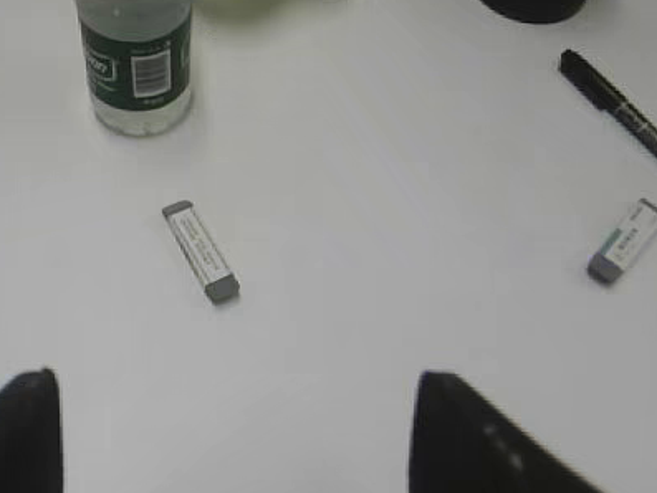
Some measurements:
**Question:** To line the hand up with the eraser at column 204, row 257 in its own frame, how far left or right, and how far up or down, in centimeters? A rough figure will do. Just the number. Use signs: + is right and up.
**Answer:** -1, -10

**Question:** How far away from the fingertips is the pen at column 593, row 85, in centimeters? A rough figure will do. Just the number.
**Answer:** 44

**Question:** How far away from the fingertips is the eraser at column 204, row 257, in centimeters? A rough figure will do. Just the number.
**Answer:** 29

